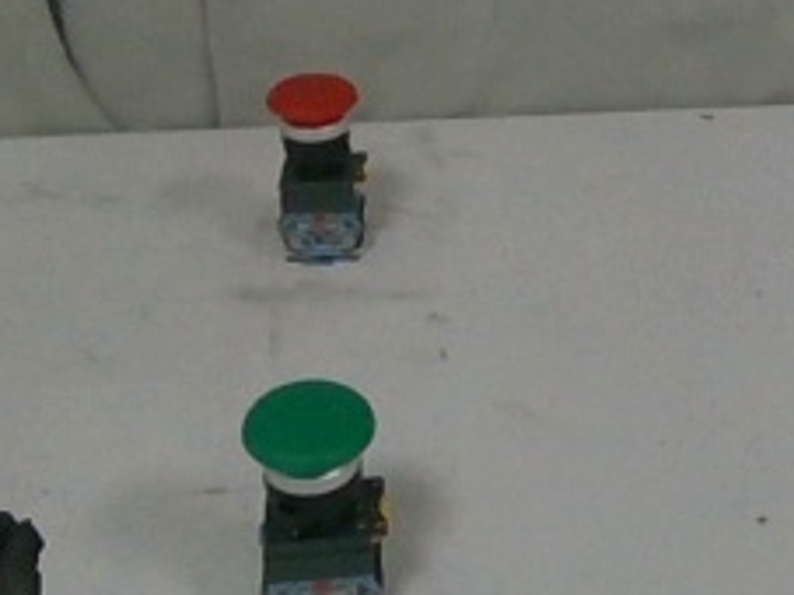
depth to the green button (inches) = 15.5
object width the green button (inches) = 1.4
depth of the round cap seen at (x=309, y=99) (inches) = 22.8
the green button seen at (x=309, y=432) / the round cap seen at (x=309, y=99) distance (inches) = 8.5
